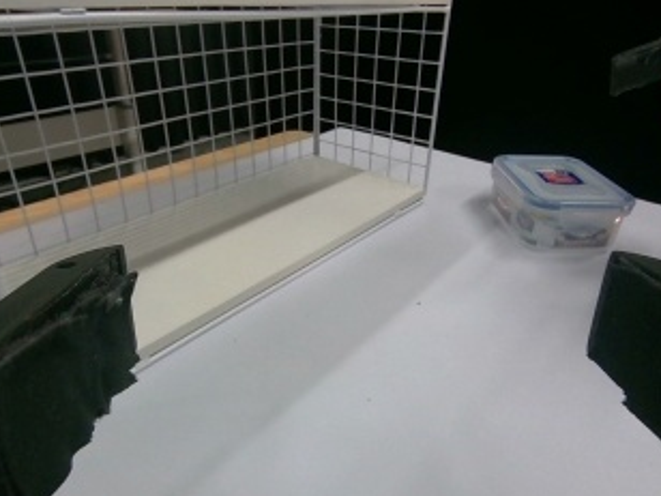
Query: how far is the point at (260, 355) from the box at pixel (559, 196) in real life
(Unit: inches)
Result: 11.2 inches
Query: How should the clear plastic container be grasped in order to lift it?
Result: Grip opposite sides firmly, keeping it level.
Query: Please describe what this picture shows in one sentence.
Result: A white wire-mesh rack with a pale flat base stands on a white surface beside a clear plastic container with a blue-edged lid, with dark gripper fingers visible at the sides.
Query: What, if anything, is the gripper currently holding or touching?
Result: Nothing appears to be held.
